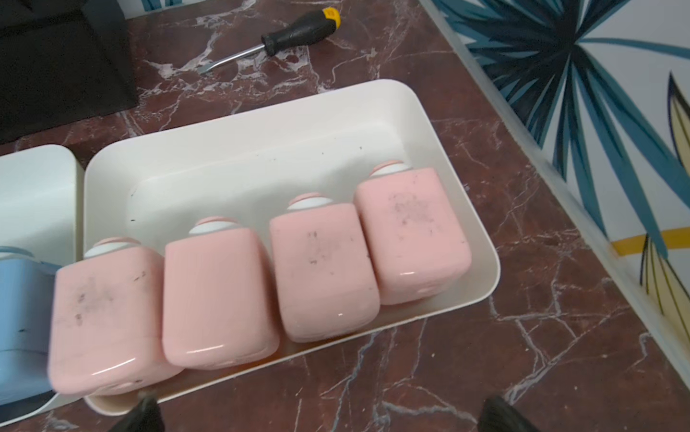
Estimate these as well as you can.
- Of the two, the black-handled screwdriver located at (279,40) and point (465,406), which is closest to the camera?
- point (465,406)
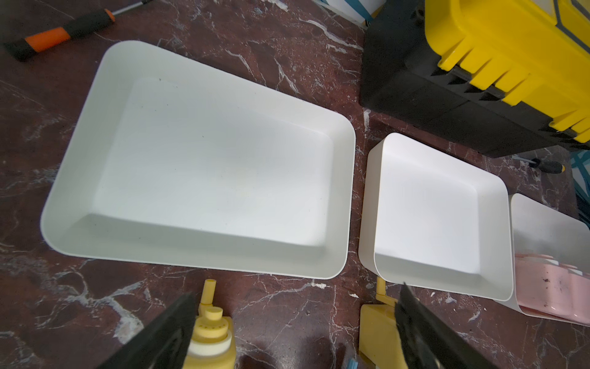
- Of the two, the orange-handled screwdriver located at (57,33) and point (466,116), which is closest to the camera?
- the orange-handled screwdriver located at (57,33)
